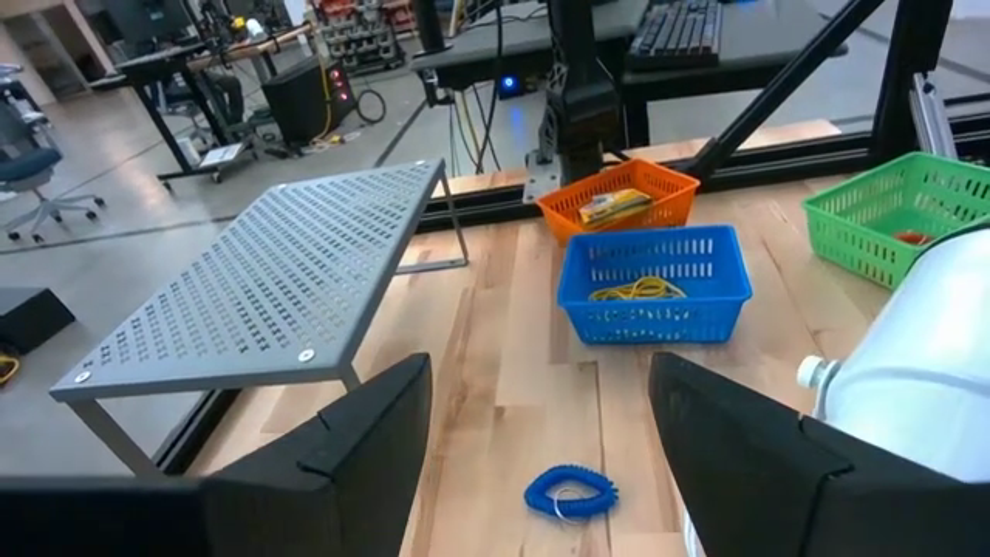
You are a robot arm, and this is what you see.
(1) In 3D, how far are the fingertips from the grey perforated stand at (259, 319)? Answer in a sentence.
Solution: The gap from the gripper tips to the grey perforated stand at (259, 319) is around 30.1 cm.
